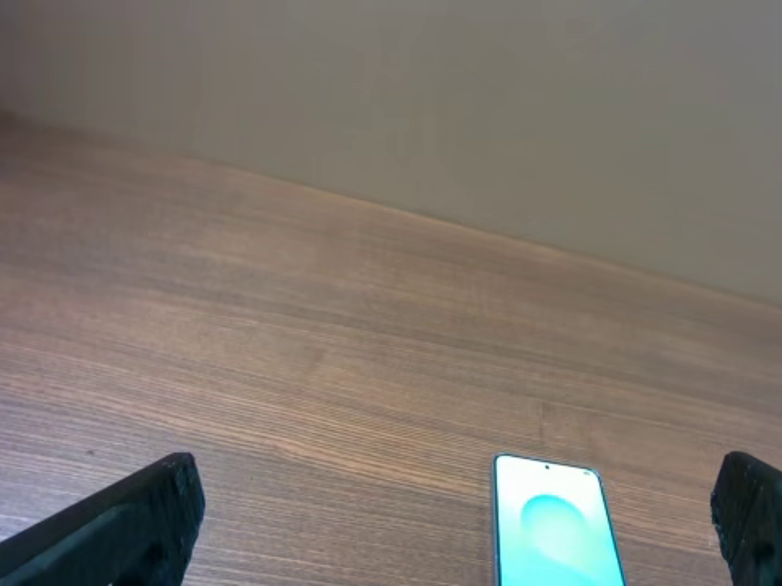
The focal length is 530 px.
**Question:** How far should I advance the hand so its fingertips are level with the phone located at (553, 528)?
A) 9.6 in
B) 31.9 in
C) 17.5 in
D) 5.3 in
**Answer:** D

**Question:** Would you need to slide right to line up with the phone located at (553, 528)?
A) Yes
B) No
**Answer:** A

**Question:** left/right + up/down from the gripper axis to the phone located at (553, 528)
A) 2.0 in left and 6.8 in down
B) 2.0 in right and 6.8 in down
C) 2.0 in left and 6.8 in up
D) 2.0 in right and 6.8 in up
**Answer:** B

